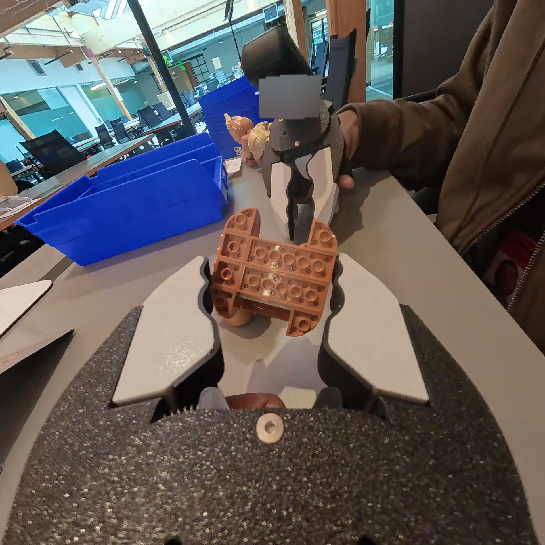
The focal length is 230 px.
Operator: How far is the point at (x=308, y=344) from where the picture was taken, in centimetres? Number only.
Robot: 18.2
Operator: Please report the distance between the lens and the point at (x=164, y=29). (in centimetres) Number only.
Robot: 491.1
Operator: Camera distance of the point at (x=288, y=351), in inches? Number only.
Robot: 7.2
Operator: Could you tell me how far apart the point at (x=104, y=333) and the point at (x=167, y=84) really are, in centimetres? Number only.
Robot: 155.7
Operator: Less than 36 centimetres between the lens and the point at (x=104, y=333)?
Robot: Yes.
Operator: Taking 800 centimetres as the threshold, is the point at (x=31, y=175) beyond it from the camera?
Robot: No.
